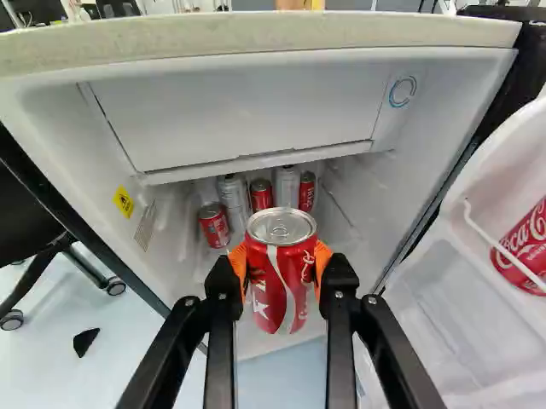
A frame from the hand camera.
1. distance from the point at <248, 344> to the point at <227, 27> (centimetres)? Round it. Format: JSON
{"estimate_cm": 76}
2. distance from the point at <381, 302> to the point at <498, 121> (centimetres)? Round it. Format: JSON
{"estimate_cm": 25}
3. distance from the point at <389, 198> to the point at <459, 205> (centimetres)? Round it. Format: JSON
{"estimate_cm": 17}
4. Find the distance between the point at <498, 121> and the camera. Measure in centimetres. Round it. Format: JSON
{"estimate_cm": 21}
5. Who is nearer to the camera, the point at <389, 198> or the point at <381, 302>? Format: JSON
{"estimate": "point at <381, 302>"}
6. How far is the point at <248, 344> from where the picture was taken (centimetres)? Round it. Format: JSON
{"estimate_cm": 66}
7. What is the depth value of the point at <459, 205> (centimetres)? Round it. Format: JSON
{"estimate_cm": 20}
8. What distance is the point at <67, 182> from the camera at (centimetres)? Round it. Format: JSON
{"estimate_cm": 16}
